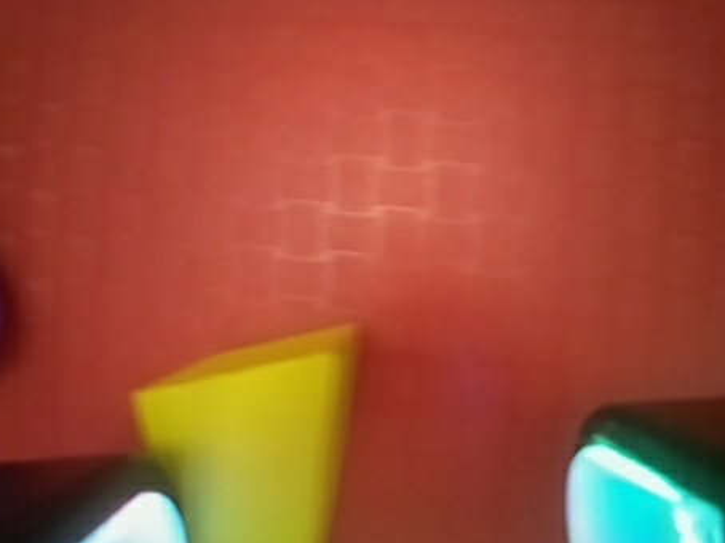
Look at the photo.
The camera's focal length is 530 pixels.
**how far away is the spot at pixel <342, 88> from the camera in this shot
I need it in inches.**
3.7 in

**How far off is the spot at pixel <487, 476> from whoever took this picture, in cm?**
9.0 cm

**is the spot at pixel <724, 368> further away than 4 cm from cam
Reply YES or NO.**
YES

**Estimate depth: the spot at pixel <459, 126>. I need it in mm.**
92 mm

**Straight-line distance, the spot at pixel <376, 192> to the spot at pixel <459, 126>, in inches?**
0.7 in

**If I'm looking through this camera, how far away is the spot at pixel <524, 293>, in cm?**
9.1 cm

